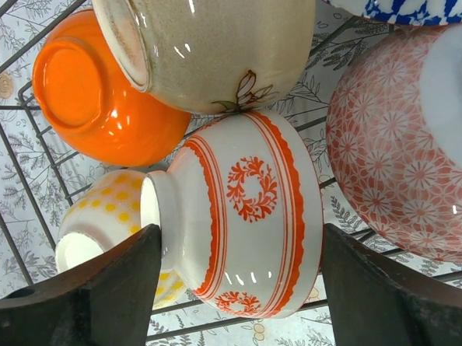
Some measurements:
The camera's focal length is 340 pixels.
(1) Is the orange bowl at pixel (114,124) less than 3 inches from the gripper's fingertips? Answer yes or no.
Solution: no
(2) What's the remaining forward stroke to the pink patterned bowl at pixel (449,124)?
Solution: 0.4 inches
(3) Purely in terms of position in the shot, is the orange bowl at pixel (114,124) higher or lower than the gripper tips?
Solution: higher
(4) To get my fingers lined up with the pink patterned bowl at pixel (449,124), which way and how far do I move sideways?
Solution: right by 2.8 inches
